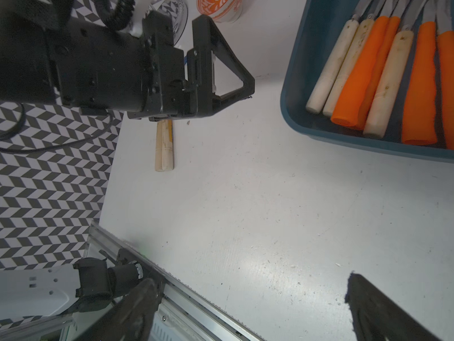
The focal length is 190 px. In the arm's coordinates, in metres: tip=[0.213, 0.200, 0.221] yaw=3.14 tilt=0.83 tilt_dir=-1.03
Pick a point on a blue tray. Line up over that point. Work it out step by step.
Blue tray: at (326, 14)
Spot straight below the gripper: (309, 243)
Offset right in the image ≈ 0.054 m
Offset up in the image ≈ 0.308 m
Image right, in the arm's axes = (cos(yaw), sin(yaw)) = (cos(3.14), sin(3.14)) = (-1.000, 0.002)
Image up, in the arm's axes = (-sin(yaw), cos(yaw)) = (-0.002, -1.000)
Move = offset right × image right + offset up × image up = 0.054 × (-1.000, 0.002) + 0.308 × (-0.002, -1.000) = (-0.055, -0.308) m
Target = tip + move = (0.213, 0.200) + (-0.055, -0.308) = (0.158, -0.108) m
Distance to move = √((-0.055)² + (-0.308)²) = 0.313 m
Lined up before moving (within 0.02 m)? 0.313 ≥ 0.02, so no
